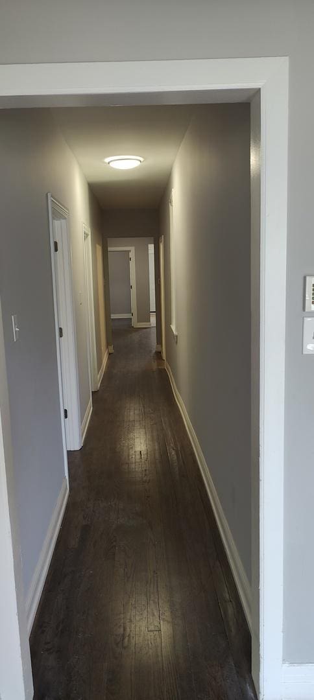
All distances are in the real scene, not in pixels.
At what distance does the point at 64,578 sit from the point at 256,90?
86.9 inches

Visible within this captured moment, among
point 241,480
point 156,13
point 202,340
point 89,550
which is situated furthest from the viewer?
point 202,340

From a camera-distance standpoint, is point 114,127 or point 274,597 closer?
point 274,597

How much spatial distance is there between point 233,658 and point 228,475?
31.7 inches

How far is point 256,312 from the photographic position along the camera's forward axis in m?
1.57

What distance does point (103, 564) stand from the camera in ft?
8.23

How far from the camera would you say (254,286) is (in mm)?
1576

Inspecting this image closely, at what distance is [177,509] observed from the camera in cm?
304

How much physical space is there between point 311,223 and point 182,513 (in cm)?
202

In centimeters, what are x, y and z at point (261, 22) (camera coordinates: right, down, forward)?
(30, -94, 143)

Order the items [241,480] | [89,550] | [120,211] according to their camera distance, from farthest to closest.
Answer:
[120,211] > [89,550] > [241,480]

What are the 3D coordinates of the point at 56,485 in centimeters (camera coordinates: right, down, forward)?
(-58, 78, 291)

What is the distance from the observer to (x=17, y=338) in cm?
207

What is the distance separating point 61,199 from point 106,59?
2.25 m

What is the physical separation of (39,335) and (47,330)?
0.75ft

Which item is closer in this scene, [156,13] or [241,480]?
[156,13]

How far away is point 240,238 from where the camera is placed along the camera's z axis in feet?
6.68

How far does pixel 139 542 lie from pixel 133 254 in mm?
9928

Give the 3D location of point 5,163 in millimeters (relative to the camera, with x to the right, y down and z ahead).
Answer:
(-600, -738, 1989)

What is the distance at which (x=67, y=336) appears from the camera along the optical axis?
154 inches

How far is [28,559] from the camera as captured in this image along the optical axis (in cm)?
211

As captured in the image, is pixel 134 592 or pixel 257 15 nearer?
pixel 257 15

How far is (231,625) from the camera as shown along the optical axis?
206cm
